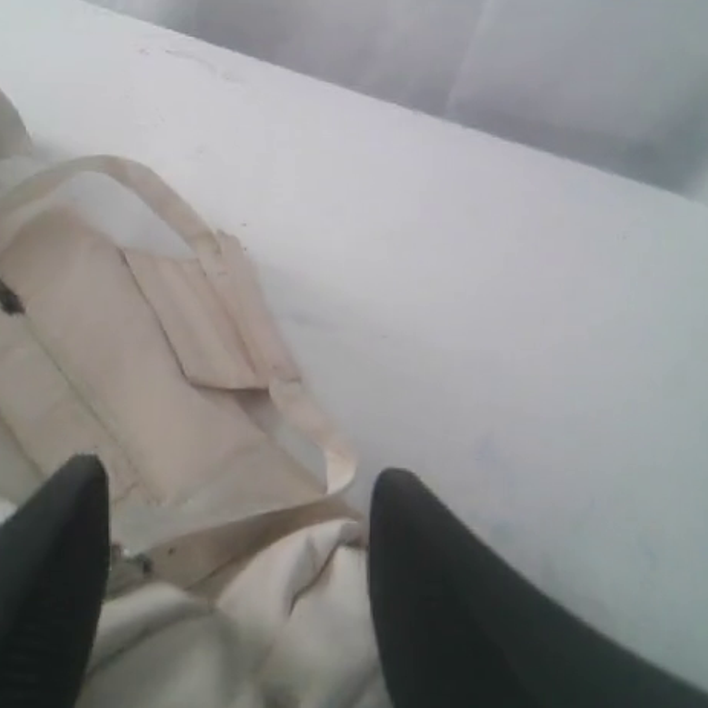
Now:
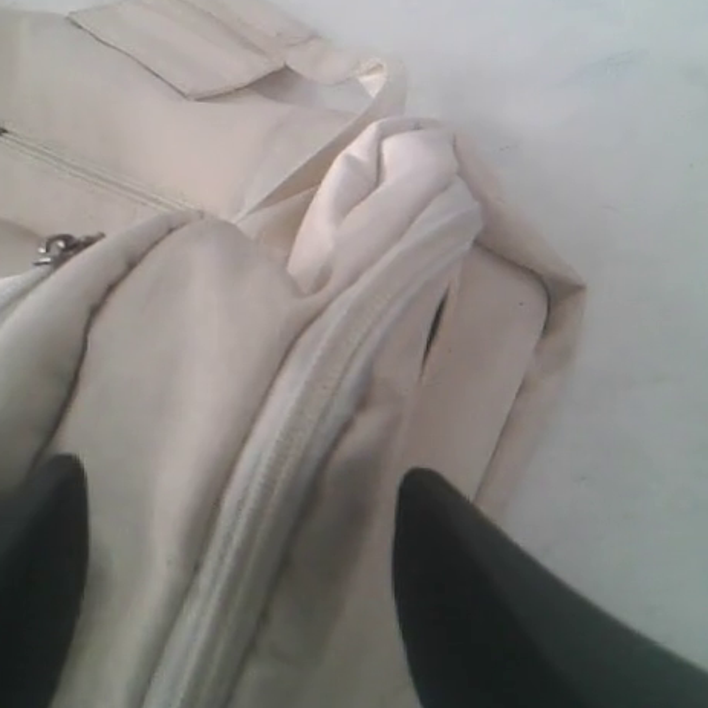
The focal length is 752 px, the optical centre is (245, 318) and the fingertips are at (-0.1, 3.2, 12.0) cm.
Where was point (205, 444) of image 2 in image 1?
out of view
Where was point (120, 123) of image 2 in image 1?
[122, 367]
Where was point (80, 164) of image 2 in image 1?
[73, 379]
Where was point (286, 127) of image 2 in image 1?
[250, 453]
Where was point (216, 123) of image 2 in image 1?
[198, 415]
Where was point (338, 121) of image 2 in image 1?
[298, 480]
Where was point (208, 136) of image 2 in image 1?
[187, 423]
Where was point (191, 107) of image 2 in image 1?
[184, 389]
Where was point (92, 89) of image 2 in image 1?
[114, 326]
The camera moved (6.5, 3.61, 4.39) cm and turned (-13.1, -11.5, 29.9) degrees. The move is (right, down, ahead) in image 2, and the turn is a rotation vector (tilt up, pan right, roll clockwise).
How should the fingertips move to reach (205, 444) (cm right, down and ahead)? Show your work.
Same point in image 1: out of view, so can't triangulate
Depth by eye ≈ 13.4 cm
Right of the camera = (x - centre x) × depth / focal length = (205 - 245) × 13.4 / 752 = -0.7 cm
Down from the camera = (y - centre y) × depth / focal length = (444 - 318) × 13.4 / 752 = 2.2 cm
From the fingertips = (right, down, depth) - fingertips = (-0.7, 2.2, 13.4) - (-0.1, 3.2, 12.0) = (-0.6, -1.0, 1.4) cm
If I closed now, would that point be between the fingertips? no
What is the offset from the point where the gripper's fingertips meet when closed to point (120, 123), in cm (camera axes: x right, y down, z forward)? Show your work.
Same point in image 1: (122, 367)
Lens distortion: small
Without the rotation = (122, 367) rotated by (13.1, 11.5, -29.9) degrees = (264, 218)
Disparity in x = 264 - 120 = 144 px
Pixels from centre = 264 - 245 = 19 px
Depth = (focal length × move right - pixels from centre × move ahead) / disparity = (752 × 6.5 - 19 × 4.39) / 144 = (4888 - 83.41) / 144 = 4804.59 / 144 = 33.4 cm
Right of the camera = (x - centre x) × depth / focal length = (120 - 245) × 33.4 / 752 = -5.6 cm
Down from the camera = (y - centre y) × depth / focal length = (123 - 318) × 33.4 / 752 = -8.7 cm
From the fingertips = (right, down, depth) - fingertips = (-5.6, -8.7, 33.4) - (-0.1, 3.2, 12.0) = (-5.5, -11.9, 21.4) cm
If I closed now, would that point be between the fingertips? no
